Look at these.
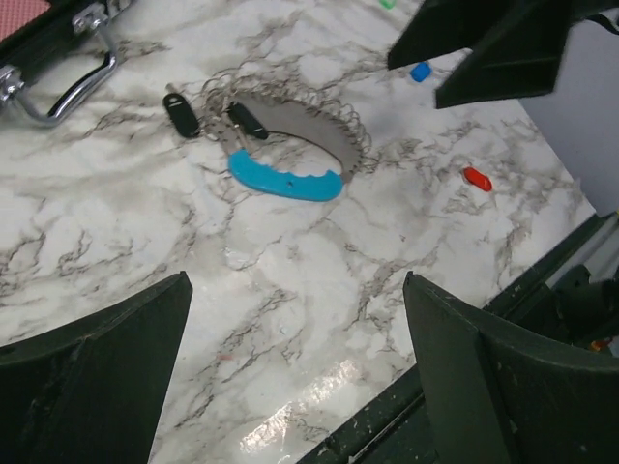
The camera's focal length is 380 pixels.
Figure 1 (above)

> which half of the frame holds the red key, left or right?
right
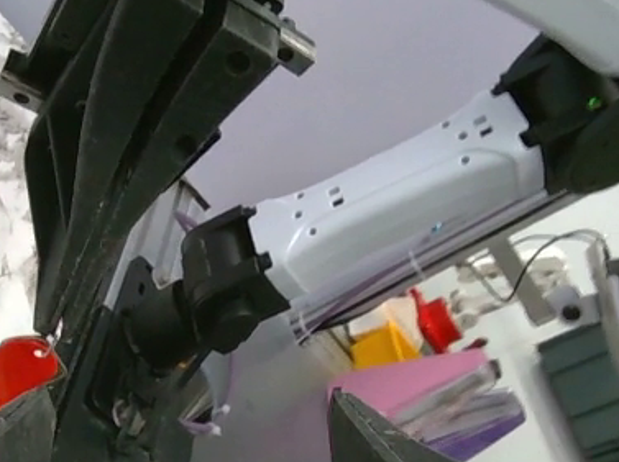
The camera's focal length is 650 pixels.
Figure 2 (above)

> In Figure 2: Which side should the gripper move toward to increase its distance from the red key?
right
